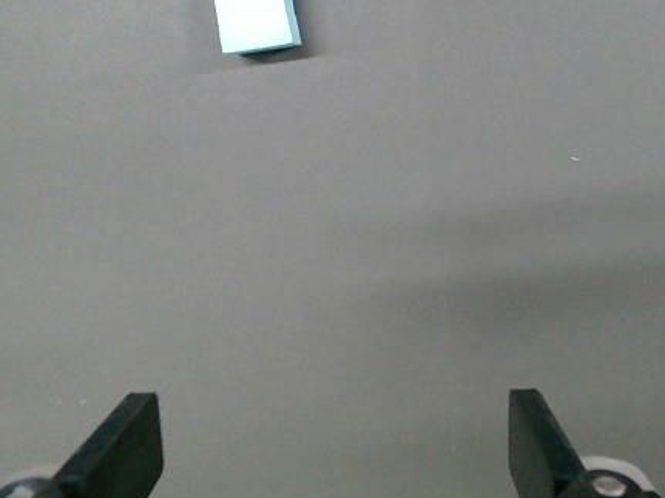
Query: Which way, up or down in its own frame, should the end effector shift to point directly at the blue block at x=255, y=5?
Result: up
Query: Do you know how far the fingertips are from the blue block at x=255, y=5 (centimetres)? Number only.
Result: 39.9
